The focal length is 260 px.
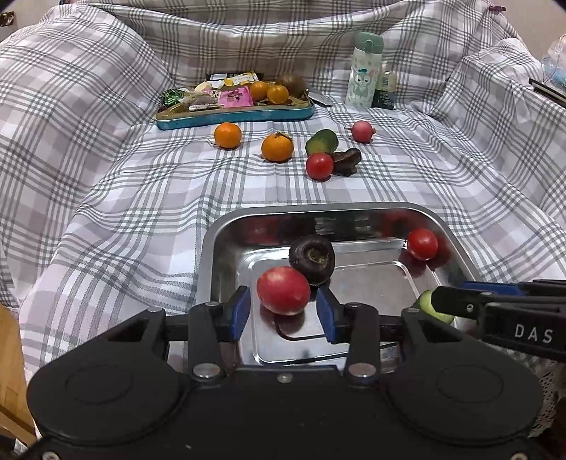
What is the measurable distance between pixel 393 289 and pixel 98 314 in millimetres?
243

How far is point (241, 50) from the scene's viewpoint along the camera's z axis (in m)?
0.495

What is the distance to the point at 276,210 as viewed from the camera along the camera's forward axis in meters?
0.258

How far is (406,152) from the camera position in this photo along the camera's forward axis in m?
0.387

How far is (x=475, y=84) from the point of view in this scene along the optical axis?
1.314 feet

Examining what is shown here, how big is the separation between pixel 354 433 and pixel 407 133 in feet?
1.694

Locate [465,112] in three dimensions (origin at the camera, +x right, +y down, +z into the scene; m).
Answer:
(0.411, -0.270, 0.453)

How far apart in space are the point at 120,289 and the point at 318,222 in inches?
7.46

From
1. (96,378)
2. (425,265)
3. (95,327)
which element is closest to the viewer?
(96,378)

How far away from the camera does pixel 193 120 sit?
42.0cm

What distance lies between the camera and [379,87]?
519mm

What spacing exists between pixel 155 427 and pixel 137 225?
25.0 cm

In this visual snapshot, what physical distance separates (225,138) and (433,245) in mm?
303

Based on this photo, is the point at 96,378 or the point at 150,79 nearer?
the point at 96,378

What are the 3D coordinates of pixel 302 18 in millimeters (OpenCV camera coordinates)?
(40, -495, 467)

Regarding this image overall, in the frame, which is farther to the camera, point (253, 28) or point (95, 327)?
point (253, 28)

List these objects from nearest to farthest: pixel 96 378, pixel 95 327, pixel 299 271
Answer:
pixel 96 378, pixel 95 327, pixel 299 271

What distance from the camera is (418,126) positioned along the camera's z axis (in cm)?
45.6

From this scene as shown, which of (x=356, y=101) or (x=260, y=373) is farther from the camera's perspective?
(x=356, y=101)

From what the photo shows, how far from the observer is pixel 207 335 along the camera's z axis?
0.075 m

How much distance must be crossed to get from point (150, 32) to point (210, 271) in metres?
0.602

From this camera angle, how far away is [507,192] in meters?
0.254

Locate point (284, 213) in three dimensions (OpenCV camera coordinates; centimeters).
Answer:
(-0.1, -1.7, 25.4)
